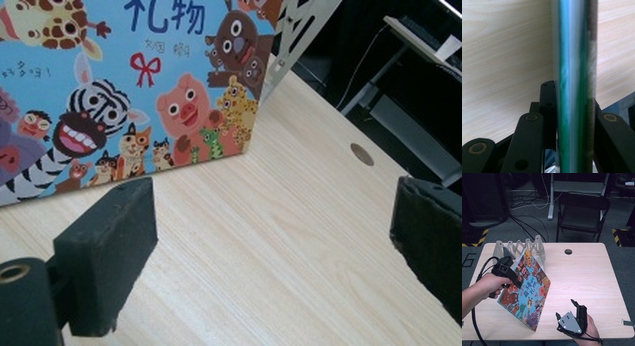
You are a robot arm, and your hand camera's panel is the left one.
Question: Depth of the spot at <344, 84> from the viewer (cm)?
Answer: Around 213 cm

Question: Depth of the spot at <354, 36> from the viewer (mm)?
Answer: Around 1984 mm

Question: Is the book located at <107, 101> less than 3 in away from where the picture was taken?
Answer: No

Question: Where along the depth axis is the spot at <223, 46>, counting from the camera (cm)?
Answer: Around 24 cm

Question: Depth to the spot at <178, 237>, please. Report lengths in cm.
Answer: Around 23 cm

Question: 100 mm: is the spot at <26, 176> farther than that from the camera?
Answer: Yes

